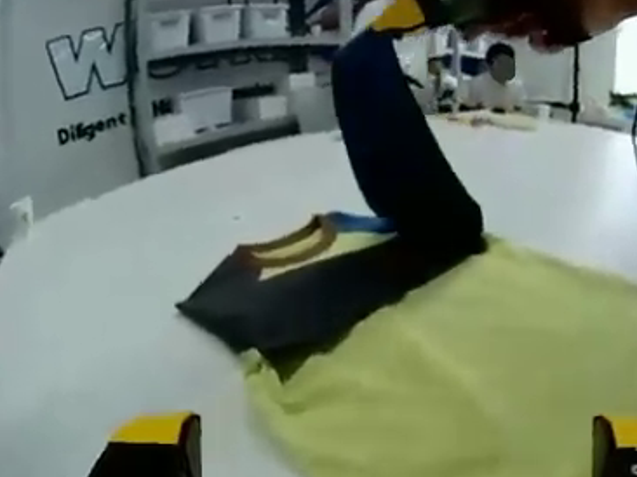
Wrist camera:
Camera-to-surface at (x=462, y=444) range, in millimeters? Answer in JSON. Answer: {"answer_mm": 184}
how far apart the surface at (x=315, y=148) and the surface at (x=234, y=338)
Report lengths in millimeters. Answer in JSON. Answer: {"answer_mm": 840}
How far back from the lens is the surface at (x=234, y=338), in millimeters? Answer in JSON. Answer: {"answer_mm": 292}
